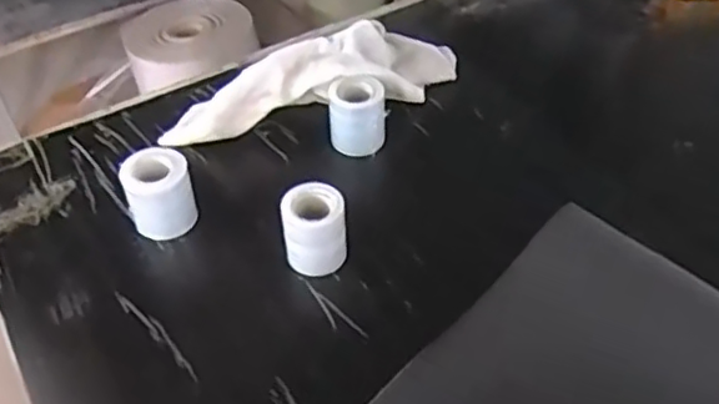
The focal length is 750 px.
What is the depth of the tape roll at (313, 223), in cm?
66.5
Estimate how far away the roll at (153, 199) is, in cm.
70.0
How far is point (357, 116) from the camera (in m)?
0.749
